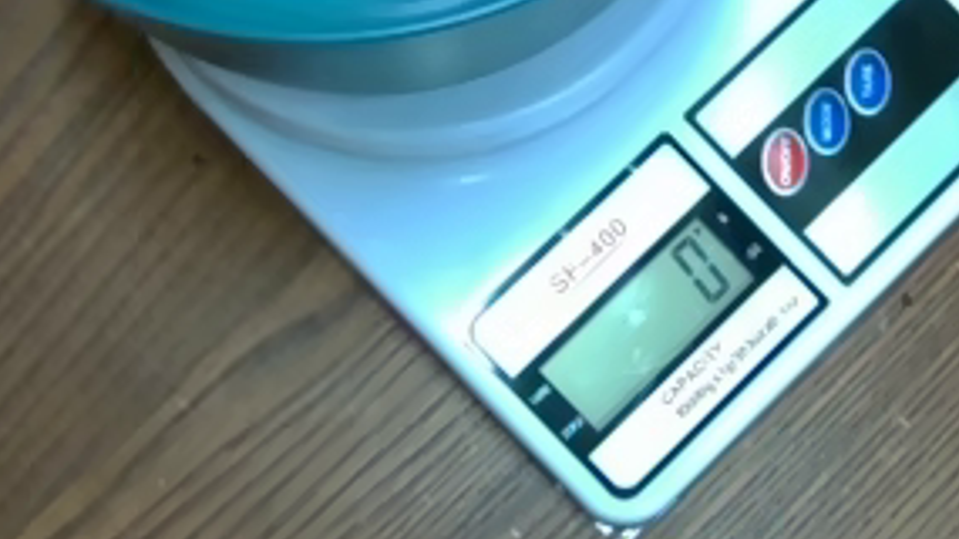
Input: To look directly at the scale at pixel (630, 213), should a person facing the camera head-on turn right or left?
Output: left
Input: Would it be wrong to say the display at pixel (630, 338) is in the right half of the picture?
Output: no
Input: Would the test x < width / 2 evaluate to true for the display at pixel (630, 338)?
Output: no
